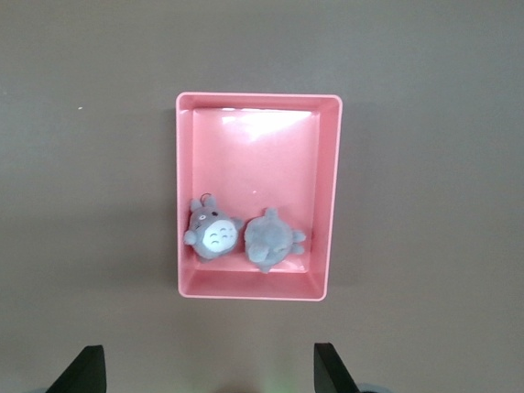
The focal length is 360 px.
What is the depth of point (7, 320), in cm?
72.2
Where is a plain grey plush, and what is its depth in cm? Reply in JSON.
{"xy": [271, 240], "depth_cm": 59.0}
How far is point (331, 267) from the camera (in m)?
0.673
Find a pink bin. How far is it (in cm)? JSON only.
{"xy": [253, 147], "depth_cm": 62.5}
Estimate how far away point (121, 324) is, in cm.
71.5
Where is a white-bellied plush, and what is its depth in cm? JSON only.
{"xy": [215, 231], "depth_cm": 58.9}
